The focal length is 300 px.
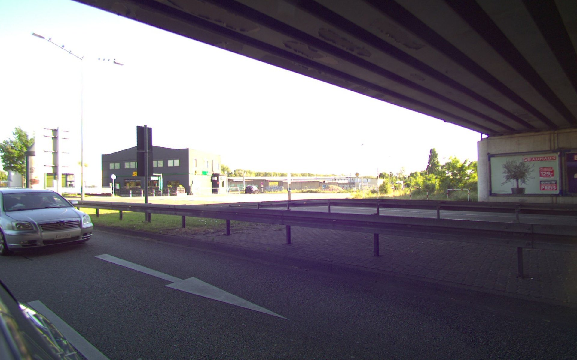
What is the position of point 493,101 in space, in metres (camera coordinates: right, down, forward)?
(9.31, -3.35, 13.30)

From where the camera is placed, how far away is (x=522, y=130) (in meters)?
20.2

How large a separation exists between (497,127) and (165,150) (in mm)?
44641

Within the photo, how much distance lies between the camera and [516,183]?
20060mm

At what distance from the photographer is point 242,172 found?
7818 cm

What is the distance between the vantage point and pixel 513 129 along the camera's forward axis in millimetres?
20852

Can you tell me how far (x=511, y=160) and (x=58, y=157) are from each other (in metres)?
31.0

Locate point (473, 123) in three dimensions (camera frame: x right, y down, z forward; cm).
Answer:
(1232, -351, 1951)

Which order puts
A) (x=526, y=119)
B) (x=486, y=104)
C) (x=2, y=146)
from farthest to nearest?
(x=2, y=146) → (x=526, y=119) → (x=486, y=104)

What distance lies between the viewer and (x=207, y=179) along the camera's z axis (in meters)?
53.3

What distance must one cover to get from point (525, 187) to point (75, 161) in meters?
31.4

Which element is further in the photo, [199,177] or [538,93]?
[199,177]

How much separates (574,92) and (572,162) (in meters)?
8.79

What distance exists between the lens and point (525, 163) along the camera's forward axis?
1977cm

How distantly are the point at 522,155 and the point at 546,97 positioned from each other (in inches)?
325

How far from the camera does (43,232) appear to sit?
278 inches

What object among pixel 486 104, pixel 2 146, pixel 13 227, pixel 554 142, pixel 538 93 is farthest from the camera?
pixel 2 146

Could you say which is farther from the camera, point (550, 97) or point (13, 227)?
point (550, 97)

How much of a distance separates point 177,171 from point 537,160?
44219 mm

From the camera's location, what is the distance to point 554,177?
1885 centimetres

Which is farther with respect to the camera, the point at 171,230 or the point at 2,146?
the point at 2,146

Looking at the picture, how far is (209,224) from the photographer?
389 inches

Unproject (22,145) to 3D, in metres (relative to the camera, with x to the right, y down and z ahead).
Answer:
(-37.90, -4.77, 43.50)
